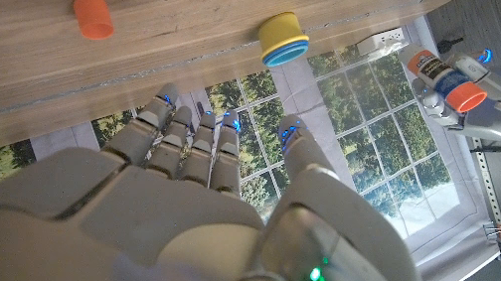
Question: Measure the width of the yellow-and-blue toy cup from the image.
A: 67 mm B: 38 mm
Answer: A: 67 mm

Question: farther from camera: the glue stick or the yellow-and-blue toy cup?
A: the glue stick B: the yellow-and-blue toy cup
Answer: B: the yellow-and-blue toy cup

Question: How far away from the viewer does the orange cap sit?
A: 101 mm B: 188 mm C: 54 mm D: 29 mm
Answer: B: 188 mm

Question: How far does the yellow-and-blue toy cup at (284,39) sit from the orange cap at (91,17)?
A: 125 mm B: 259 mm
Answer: B: 259 mm

